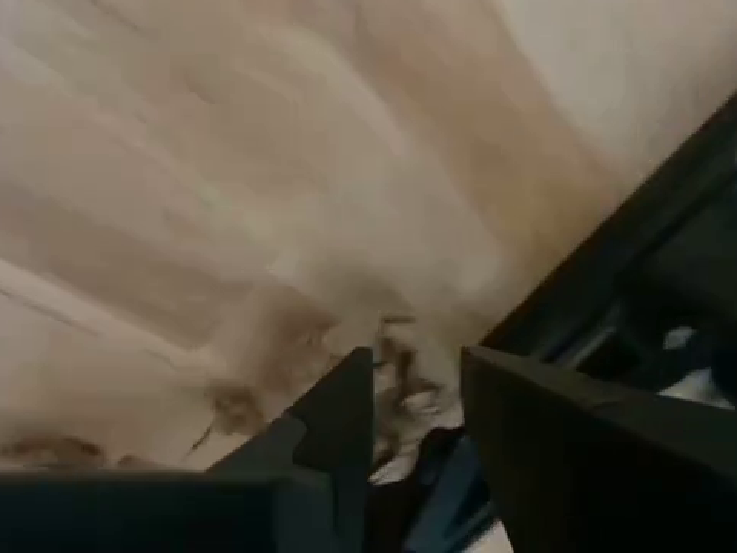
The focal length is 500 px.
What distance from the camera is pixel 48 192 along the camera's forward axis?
0.124 meters

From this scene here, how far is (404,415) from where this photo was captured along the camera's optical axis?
0.513ft

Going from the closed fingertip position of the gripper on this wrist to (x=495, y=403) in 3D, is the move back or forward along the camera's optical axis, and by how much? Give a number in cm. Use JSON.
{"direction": "back", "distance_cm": 2.4}

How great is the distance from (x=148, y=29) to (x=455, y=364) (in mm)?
142

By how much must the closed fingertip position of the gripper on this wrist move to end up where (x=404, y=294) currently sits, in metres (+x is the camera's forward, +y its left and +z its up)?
(0.062, -0.002, 0.013)

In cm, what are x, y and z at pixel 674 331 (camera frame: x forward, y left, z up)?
(16.7, -10.4, -1.8)

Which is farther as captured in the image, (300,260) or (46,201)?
(300,260)

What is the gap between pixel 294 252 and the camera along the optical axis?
15.2 centimetres

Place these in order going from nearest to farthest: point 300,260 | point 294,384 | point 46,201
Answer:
point 46,201 → point 300,260 → point 294,384

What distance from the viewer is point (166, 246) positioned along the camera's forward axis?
13.9 centimetres

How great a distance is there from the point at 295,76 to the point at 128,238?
0.063 meters

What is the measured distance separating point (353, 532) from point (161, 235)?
9.5 cm

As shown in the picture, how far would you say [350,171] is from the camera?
14.5 centimetres

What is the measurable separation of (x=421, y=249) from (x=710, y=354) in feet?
0.312

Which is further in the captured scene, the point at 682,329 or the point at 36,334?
the point at 682,329

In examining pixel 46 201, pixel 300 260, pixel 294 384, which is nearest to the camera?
pixel 46 201

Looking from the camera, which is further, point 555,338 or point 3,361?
point 555,338

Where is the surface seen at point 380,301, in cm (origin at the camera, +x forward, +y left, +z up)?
(16.9, -0.4, -0.9)

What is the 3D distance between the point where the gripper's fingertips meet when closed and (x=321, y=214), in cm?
6.0

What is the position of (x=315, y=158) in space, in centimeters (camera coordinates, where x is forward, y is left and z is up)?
(14.0, 1.5, 3.3)

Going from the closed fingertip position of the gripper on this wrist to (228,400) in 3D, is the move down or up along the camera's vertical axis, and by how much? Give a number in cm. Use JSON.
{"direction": "down", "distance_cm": 2.3}

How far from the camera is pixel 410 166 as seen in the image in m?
0.149

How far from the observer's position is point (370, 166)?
0.479ft

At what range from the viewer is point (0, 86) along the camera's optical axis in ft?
0.367

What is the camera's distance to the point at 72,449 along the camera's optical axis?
161 millimetres
